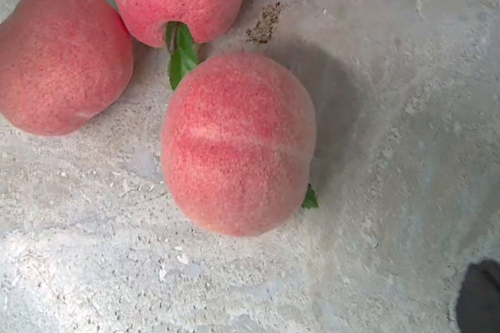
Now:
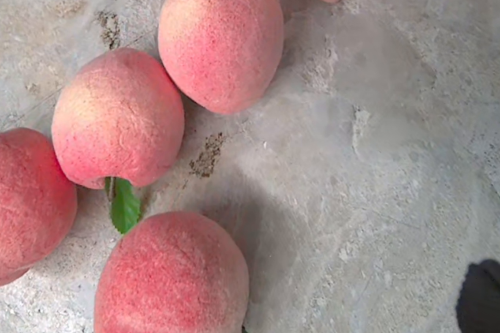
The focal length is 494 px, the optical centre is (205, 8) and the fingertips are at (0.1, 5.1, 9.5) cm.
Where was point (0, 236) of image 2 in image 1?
[64, 69]
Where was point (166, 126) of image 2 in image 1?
out of view
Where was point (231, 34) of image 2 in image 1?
out of view
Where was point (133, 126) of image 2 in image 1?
out of view
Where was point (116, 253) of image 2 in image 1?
[187, 80]
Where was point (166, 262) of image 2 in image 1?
[242, 78]
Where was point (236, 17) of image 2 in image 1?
out of view
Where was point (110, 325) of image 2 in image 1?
[183, 139]
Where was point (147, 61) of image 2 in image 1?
out of view
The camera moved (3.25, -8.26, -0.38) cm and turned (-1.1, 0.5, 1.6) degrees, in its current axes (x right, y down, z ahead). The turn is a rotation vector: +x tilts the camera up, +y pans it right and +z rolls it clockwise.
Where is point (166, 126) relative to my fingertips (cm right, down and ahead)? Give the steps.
In image 1: out of view, so can't triangulate
Depth by eye ≈ 27.1 cm
Right of the camera ≈ -2.1 cm
Down from the camera ≈ 6.0 cm
Offset = (right, down, depth) − fingertips = (-2.1, 6.0, 27.1) − (0.1, 5.1, 9.5) = (-2.2, 0.9, 17.6) cm
Between the fingers? no
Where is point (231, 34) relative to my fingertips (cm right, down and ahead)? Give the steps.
In image 1: out of view, so can't triangulate
Depth by eye ≈ 26.0 cm
Right of the camera = (x − centre x) × depth ÷ focal length = (231 − 205) × 26.0 ÷ 494 = 1.4 cm
Down from the camera = (y − centre y) × depth ÷ focal length = (34 − 8) × 26.0 ÷ 494 = 1.4 cm
Offset = (right, down, depth) − fingertips = (1.4, 1.4, 26.0) − (0.1, 5.1, 9.5) = (1.3, -3.7, 16.5) cm
Between the fingers? no
